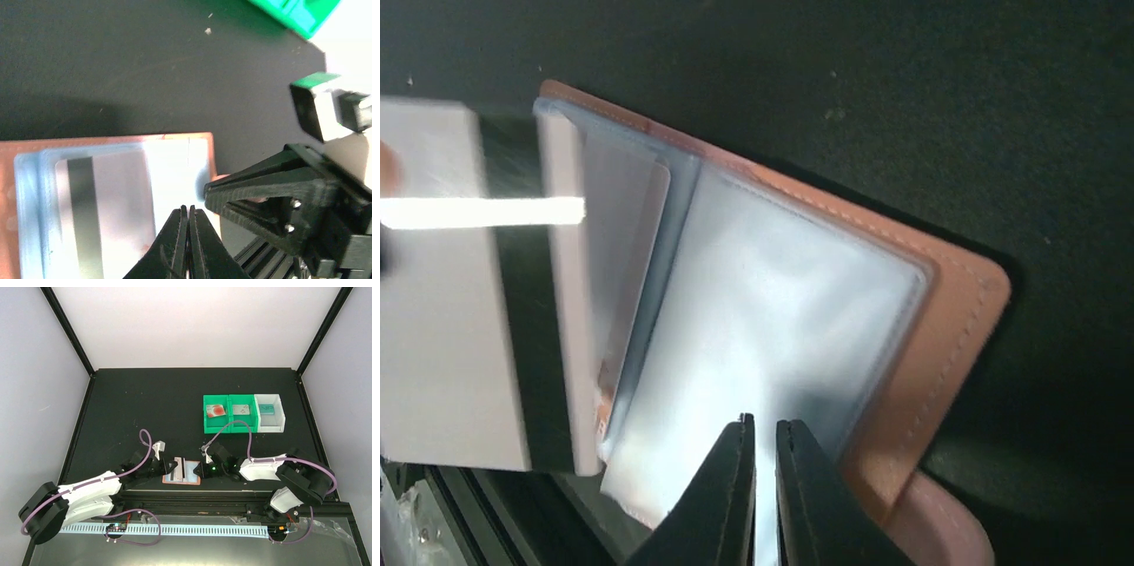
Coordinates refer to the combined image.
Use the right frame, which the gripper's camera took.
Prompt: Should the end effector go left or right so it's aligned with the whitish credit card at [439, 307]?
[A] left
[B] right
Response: [A]

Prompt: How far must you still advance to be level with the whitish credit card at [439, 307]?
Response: 1.1 cm

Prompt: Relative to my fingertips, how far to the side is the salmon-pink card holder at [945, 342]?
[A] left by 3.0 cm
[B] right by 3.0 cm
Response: [B]

